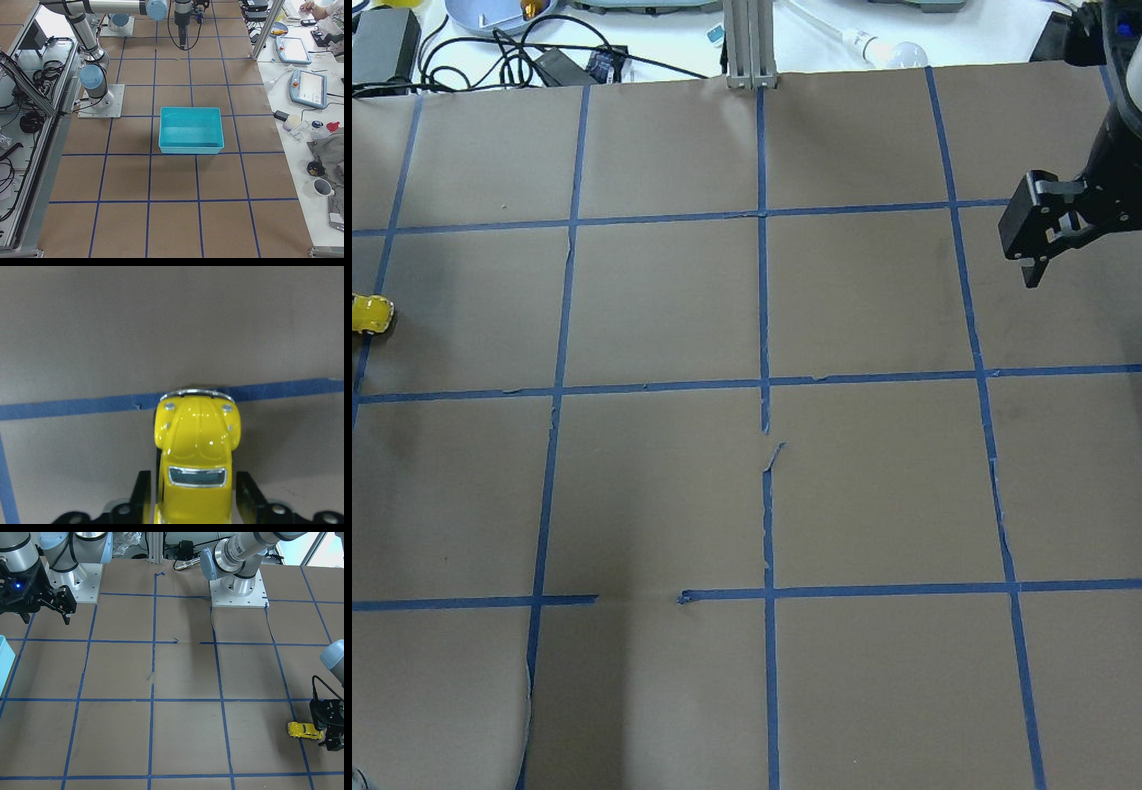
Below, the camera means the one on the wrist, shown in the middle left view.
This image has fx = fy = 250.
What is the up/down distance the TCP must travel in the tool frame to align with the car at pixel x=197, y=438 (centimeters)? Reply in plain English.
In the eye-in-hand camera, the up/down gap between the gripper's aim and the car at pixel x=197, y=438 is 3.6 centimetres up.

